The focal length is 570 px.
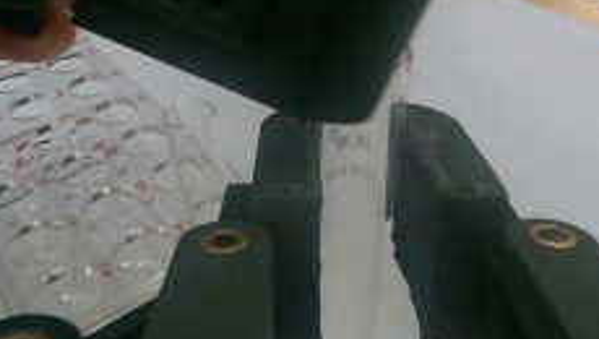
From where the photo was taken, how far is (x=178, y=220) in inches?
6.94

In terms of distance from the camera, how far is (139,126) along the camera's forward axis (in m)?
0.213

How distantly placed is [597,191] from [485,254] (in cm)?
24.2

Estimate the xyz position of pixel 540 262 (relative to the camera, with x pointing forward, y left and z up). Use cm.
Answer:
(6.6, -2.8, -1.1)

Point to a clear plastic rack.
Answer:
(61, 186)

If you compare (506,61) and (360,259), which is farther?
(506,61)

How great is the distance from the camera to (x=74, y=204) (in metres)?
0.185

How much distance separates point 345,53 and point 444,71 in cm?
32.1

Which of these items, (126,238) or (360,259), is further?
(126,238)

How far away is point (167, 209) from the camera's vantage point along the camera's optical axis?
0.590 feet

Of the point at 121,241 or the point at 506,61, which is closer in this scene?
the point at 121,241

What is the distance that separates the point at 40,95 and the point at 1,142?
0.031m

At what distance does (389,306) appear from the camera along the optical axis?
235 mm

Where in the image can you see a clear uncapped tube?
[352, 277]

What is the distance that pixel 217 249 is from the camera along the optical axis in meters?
0.069

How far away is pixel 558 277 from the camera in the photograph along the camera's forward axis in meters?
0.063

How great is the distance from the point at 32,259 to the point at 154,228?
0.119 feet

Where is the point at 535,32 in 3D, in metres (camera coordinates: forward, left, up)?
(0.409, -0.173, 0.101)

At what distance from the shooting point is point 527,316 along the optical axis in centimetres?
6.3
